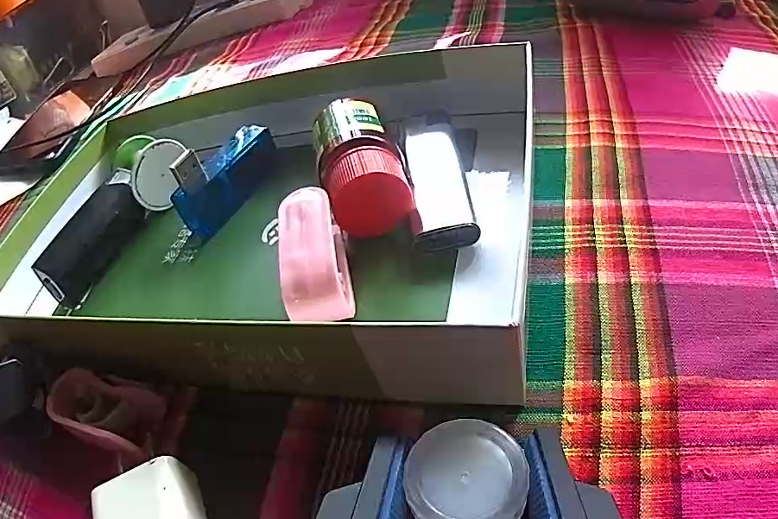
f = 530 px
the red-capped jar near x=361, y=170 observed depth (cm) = 16.7
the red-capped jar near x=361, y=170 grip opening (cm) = 2.8
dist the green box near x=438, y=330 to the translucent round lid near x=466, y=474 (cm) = 3.3
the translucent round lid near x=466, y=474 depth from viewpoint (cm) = 11.4
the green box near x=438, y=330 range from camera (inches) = 4.6
